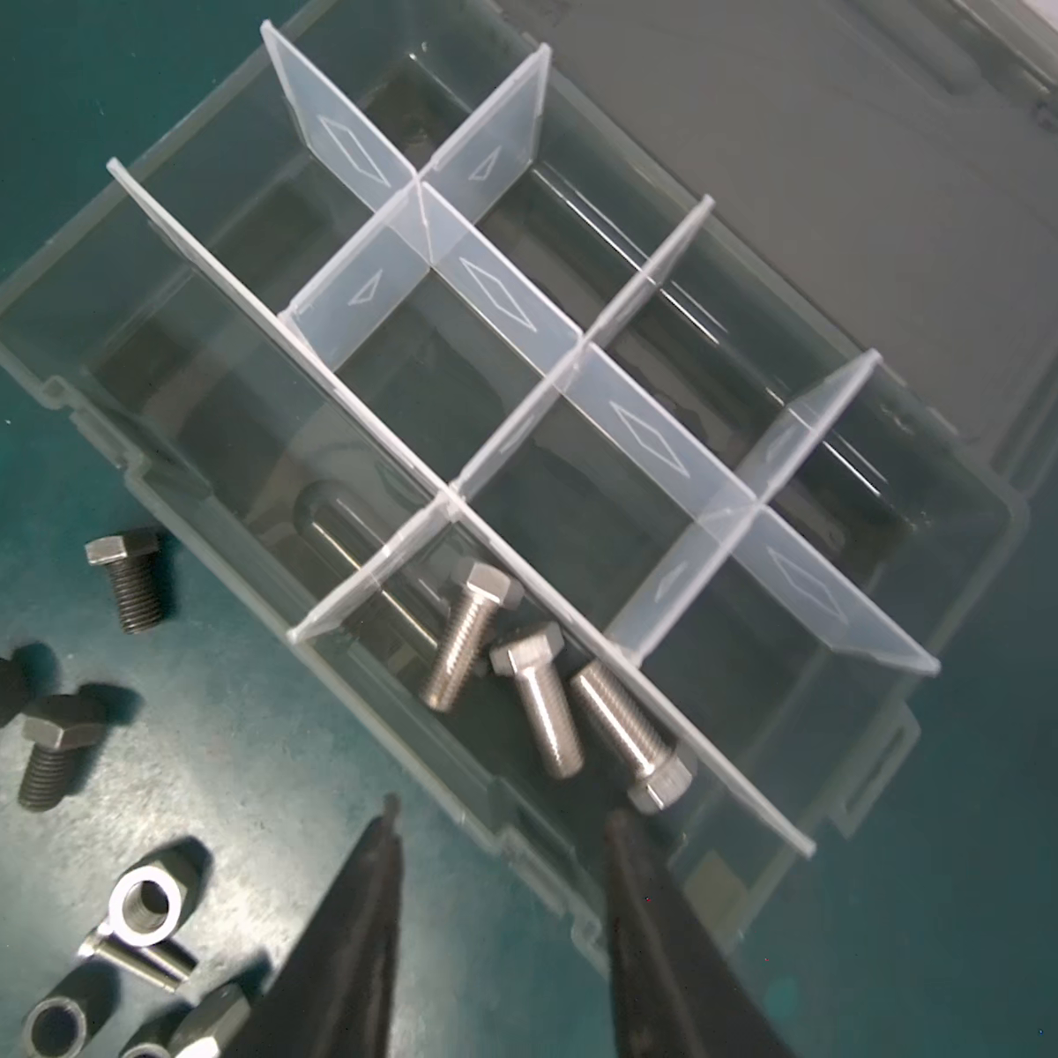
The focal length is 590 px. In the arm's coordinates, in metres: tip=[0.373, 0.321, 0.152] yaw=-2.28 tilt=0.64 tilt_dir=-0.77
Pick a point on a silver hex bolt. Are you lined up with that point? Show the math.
Silver hex bolt: pixel (522, 659)
Spot straight below the gripper: (474, 716)
Error right in the picture ≈ 0.016 m
Error up in the picture ≈ 0.021 m
Picture right, in the arm's axes = (cos(yaw), sin(yaw)) = (cos(-2.28), sin(-2.28)) = (-0.651, -0.759)
Picture up, in the arm's axes = (-sin(yaw), cos(yaw)) = (0.759, -0.651)
Move = error right · picture right + error up · picture up = 0.016 · (-0.651, -0.759) + 0.021 · (0.759, -0.651) = (0.006, -0.026) m
Goal = tip + move = (0.373, 0.321) + (0.006, -0.026) = (0.379, 0.295) m
Length of the move = √(0.006² + (-0.026)²) = 0.027 m
Lined up (within 0.02 m)? 0.027 ≥ 0.02, so no
